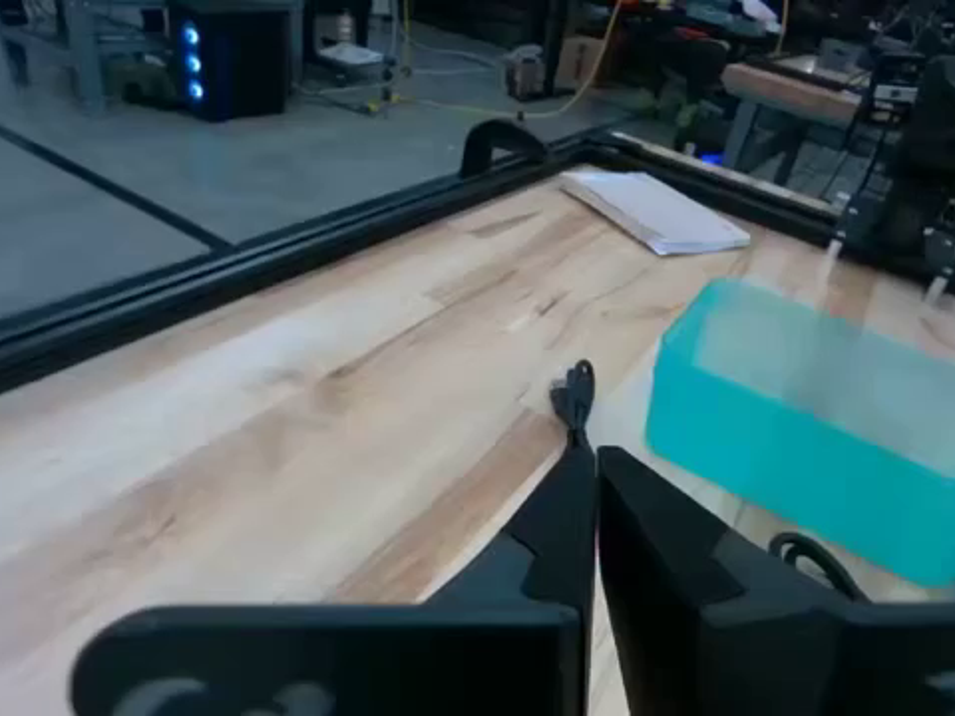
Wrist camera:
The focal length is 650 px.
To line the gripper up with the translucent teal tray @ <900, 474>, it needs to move six inches right.
